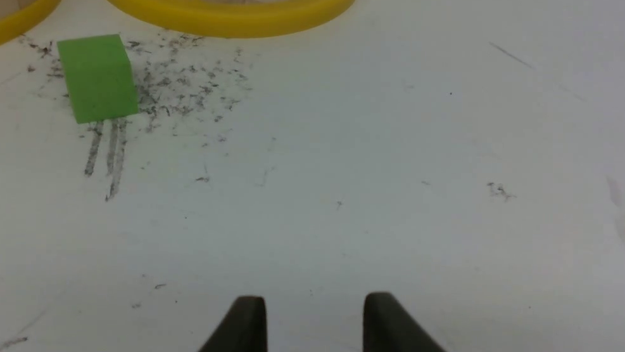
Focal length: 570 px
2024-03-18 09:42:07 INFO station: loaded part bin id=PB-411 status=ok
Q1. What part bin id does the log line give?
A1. The part bin id in the log line is PB-411.

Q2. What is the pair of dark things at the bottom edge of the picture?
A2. They look like the two fingers of the gripper.

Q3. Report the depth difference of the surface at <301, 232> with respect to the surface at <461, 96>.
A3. roughly -103 millimeters

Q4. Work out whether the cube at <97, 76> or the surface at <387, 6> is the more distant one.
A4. the surface at <387, 6>

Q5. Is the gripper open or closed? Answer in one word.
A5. Open

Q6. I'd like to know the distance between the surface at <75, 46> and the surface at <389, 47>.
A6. roughly 217 millimeters

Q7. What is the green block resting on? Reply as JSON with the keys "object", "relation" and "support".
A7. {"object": "green block", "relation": "on", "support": "white surface"}

